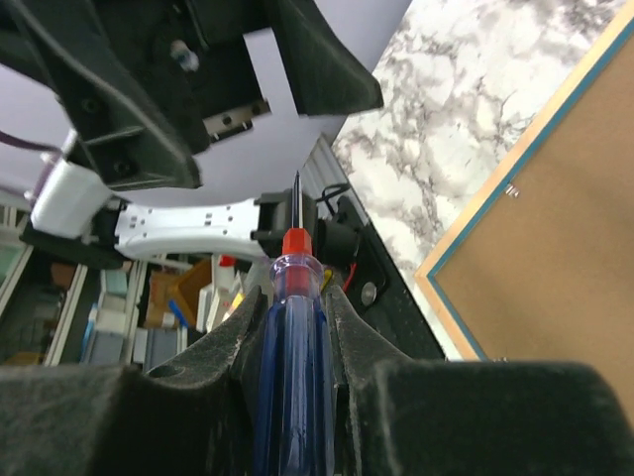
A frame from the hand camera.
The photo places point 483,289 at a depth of 34.6 cm.
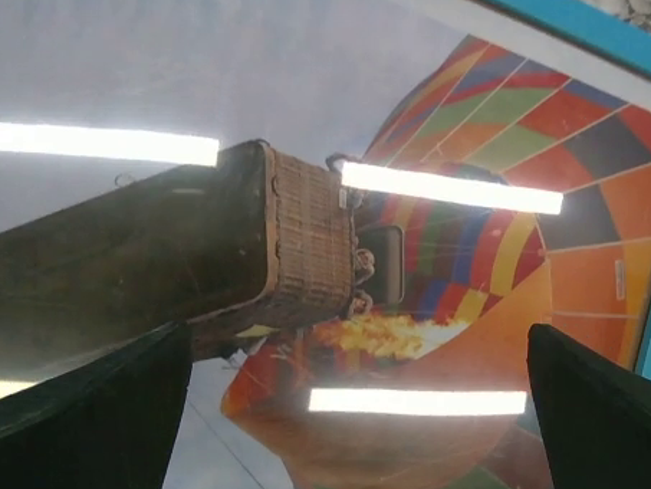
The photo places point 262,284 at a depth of 27.9 cm.
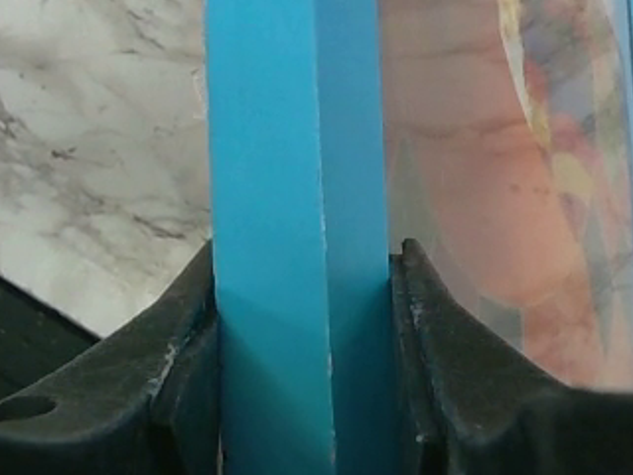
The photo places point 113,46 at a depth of 43.1 cm.
